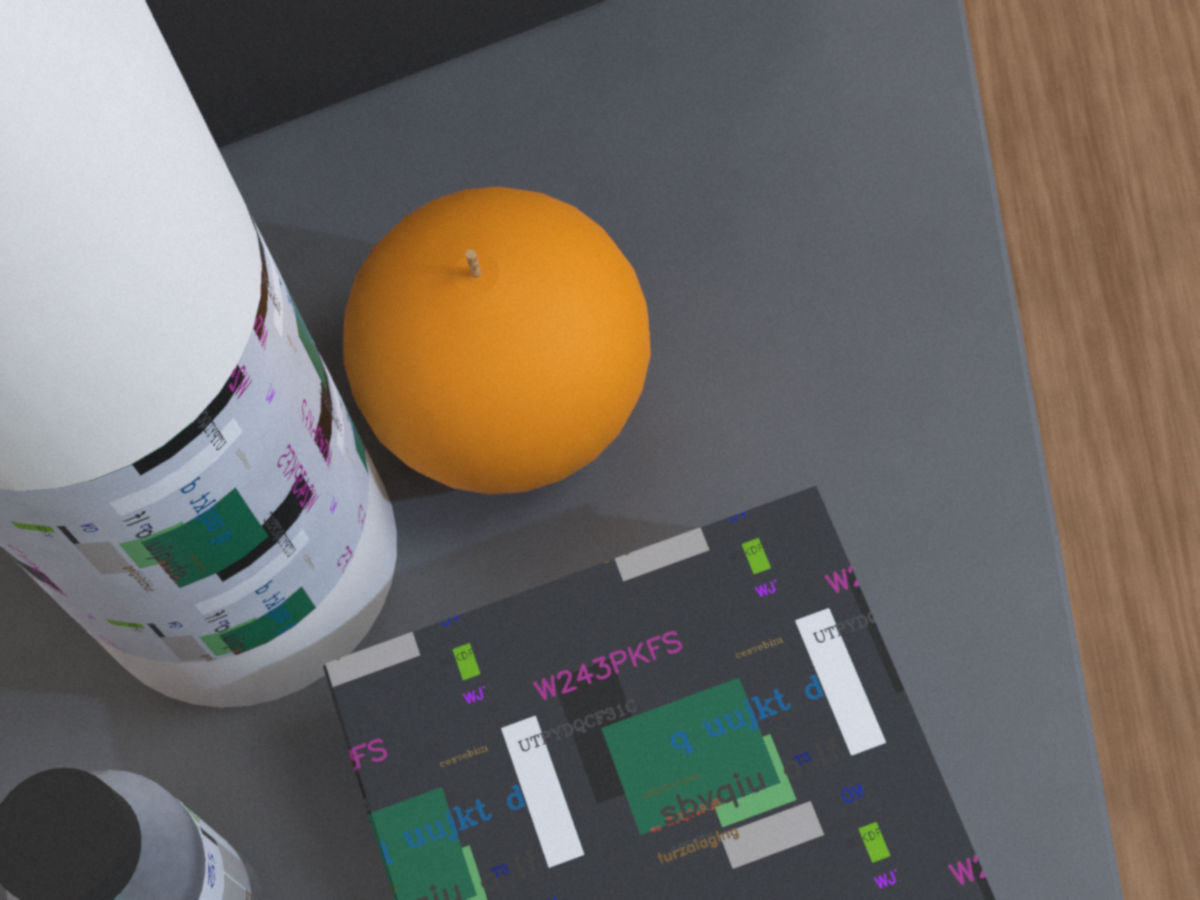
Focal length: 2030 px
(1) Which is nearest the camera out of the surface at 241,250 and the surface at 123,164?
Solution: surface at 123,164
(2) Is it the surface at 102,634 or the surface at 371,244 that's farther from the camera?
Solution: surface at 371,244
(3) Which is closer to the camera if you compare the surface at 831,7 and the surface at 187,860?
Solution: surface at 187,860
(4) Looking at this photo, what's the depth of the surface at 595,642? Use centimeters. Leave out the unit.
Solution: 51.0
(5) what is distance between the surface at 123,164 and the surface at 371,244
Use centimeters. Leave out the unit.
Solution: 25.8
